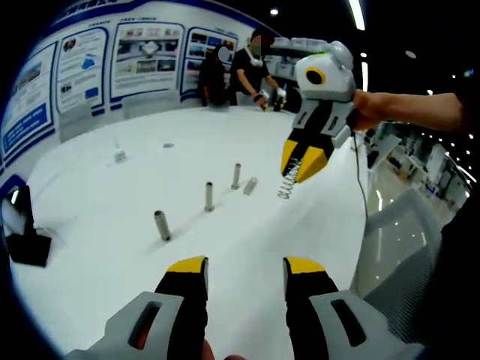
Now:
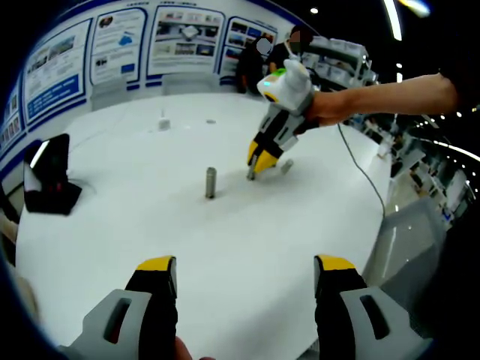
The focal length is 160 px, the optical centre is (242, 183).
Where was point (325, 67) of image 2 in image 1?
[288, 67]
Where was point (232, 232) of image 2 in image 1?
hidden
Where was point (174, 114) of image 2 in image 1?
[130, 142]
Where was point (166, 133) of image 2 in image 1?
[124, 166]
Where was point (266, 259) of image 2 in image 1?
[236, 300]
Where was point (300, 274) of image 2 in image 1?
[276, 310]
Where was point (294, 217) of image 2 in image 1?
[263, 247]
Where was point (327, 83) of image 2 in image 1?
[291, 83]
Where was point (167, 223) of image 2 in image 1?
[130, 272]
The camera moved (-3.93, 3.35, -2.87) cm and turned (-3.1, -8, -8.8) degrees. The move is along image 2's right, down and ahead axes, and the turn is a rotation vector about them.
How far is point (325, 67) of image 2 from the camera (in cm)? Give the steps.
In image 1: (288, 67)
Lens distortion: too large to triangulate
Depth by eye ≈ 180.4 cm
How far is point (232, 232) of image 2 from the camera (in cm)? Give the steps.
In image 1: hidden, so can't triangulate
Depth by eye ≈ 22.2 cm
